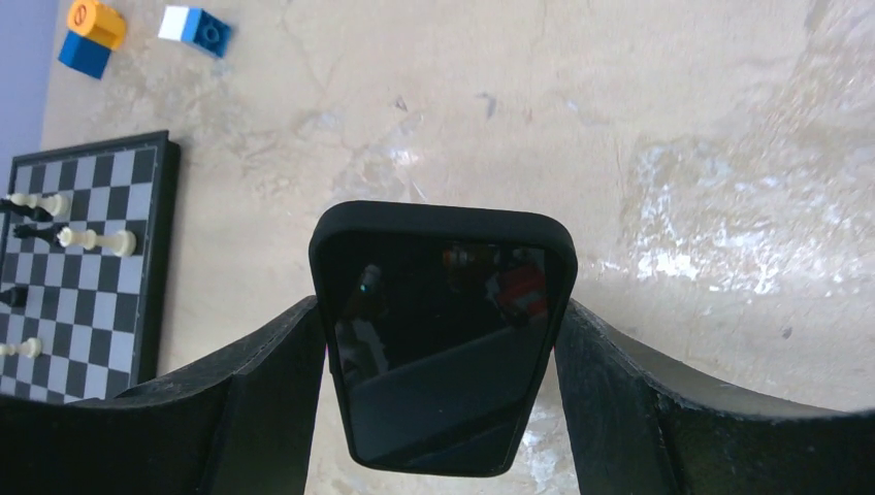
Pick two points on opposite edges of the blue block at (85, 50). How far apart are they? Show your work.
Real size: about 3.8 cm
Edges: (78, 70), (90, 40)
Apparent size = sqrt((90 - 78)^2 + (70 - 40)^2) = 32 px
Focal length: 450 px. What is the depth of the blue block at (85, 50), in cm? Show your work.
Depth = focal length * real size / apparent size = 450 * 3.8 / 32 = 53.4 cm
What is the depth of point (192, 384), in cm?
7.8
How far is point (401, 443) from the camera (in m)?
0.181
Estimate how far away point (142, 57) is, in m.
0.493
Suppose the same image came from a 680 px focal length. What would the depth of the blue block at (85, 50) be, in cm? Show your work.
Depth = focal length * real size / apparent size = 680 * 3.8 / 32 = 80.8 cm
